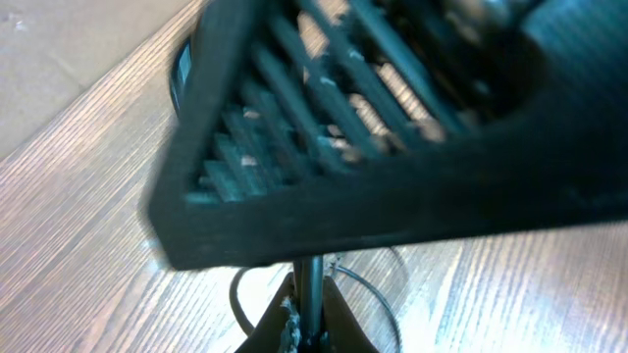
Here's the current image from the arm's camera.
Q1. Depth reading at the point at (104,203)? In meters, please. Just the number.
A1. 0.387

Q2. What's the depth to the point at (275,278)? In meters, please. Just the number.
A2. 0.348

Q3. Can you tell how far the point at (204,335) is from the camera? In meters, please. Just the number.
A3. 0.328

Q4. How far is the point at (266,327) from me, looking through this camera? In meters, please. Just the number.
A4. 0.063

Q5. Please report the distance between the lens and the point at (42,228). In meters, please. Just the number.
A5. 0.376

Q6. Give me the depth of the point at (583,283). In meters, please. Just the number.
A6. 0.338

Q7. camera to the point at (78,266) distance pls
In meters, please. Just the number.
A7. 0.358

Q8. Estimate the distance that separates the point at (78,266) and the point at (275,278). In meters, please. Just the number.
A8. 0.226

